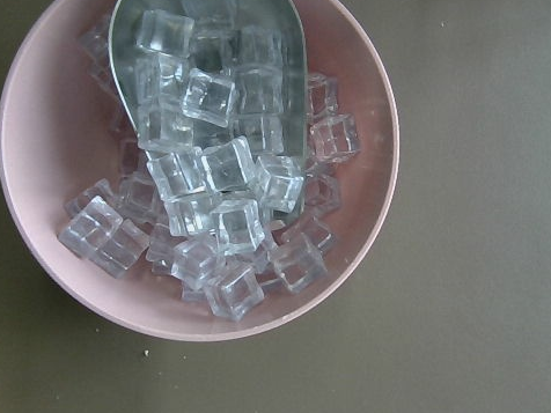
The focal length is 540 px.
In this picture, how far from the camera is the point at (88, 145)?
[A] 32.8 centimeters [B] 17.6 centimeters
A

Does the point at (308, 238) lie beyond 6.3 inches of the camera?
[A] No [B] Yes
B

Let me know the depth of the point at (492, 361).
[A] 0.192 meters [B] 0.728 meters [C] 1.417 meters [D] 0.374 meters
D

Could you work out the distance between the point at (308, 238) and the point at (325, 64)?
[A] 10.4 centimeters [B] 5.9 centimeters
A

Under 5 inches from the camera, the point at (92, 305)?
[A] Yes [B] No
B

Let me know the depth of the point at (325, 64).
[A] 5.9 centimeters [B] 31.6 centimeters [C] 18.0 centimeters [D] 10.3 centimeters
B

